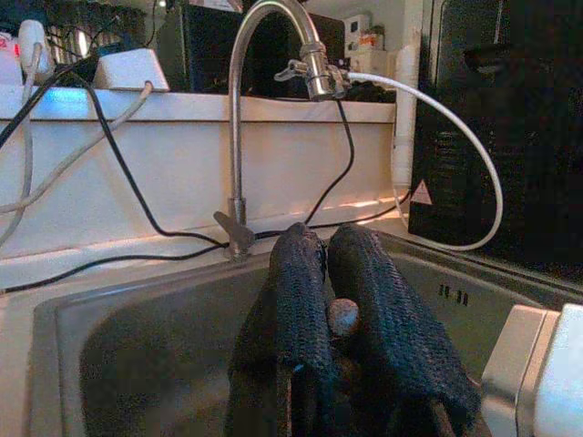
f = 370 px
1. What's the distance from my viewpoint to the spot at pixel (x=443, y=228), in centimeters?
approximately 60.9 cm
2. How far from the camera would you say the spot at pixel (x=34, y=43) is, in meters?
approximately 0.399 m
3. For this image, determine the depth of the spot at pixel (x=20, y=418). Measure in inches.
approximately 10.2 in
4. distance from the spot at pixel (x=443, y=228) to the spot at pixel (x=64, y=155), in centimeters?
approximately 55.5 cm
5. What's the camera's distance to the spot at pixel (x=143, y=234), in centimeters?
approximately 52.2 cm
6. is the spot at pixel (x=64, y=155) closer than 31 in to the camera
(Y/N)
Y
